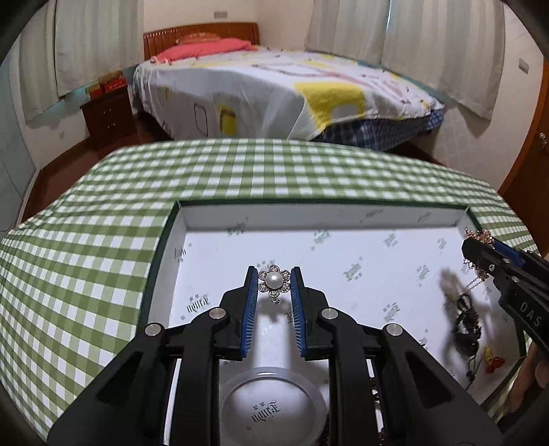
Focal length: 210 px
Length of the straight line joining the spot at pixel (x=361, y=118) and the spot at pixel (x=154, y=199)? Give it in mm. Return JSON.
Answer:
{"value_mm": 474}
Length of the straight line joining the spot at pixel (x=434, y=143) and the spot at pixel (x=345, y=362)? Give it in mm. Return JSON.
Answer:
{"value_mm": 1789}
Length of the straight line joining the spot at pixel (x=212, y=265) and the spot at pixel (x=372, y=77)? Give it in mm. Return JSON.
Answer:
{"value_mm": 1053}
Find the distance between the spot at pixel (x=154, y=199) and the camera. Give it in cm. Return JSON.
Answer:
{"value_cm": 22.6}
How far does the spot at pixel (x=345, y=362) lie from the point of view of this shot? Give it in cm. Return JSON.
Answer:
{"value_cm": 5.3}
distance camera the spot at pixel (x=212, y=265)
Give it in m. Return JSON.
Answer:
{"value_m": 0.163}
